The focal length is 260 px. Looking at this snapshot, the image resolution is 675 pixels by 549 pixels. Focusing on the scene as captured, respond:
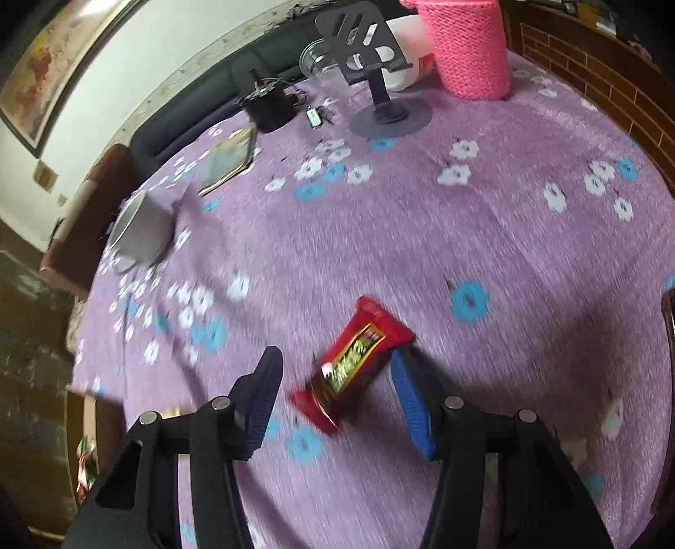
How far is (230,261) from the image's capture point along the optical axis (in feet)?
0.655

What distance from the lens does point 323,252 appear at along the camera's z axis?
0.168 meters

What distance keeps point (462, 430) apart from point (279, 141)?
0.315 m

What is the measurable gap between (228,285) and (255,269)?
2.7 cm

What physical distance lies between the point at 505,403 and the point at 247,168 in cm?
31.3

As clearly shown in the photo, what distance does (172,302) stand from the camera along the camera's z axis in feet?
0.686

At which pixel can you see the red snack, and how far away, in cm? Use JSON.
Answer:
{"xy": [355, 363], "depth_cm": 11.8}

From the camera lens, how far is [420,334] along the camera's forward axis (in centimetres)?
12.4

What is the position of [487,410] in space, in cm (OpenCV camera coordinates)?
(7.1, 5.9, 9.6)

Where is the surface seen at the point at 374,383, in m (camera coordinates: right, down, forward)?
(0.019, 0.050, 0.124)

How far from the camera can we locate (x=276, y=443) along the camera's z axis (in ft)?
0.418

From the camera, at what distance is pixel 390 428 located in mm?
111

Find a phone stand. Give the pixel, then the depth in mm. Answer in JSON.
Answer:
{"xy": [371, 63], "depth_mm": 160}

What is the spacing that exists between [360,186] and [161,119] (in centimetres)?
151.0

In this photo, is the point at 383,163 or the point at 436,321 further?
the point at 383,163

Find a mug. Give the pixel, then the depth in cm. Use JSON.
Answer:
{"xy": [144, 232], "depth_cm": 23.1}

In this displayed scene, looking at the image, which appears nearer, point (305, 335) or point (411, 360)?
point (411, 360)

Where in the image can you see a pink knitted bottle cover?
(473,47)

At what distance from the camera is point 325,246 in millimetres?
170

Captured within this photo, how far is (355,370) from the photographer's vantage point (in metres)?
0.117
